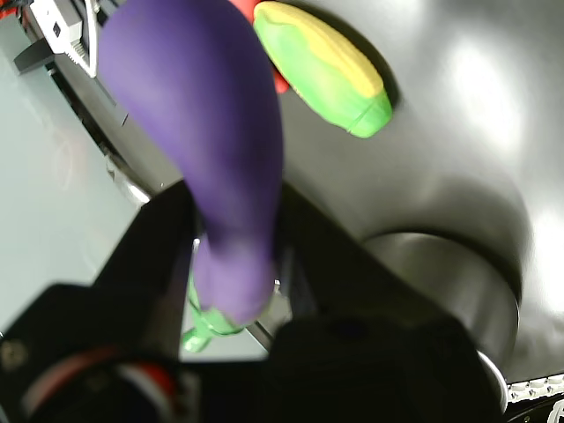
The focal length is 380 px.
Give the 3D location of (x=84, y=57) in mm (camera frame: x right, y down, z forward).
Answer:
(-238, -198, 396)

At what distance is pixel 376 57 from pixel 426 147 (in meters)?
0.073

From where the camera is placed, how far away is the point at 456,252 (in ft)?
0.850

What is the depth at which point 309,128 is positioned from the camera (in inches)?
11.96

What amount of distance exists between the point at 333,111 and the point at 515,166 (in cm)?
13.4

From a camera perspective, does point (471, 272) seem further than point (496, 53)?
Yes

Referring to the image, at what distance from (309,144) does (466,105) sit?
14.0cm

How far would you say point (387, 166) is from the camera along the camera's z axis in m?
0.283

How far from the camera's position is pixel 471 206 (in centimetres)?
25.6

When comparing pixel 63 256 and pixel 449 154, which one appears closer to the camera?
pixel 449 154

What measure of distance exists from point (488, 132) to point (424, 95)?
51mm

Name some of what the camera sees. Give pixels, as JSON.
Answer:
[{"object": "brinjal", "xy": [212, 132]}]

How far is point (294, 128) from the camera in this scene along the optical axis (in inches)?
12.32

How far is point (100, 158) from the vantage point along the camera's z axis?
20.85 inches

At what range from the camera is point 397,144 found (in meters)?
0.265

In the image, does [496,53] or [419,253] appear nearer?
[496,53]

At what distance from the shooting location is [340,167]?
310 millimetres

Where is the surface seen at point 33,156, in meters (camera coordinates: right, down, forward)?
(-0.363, -0.088, 0.475)
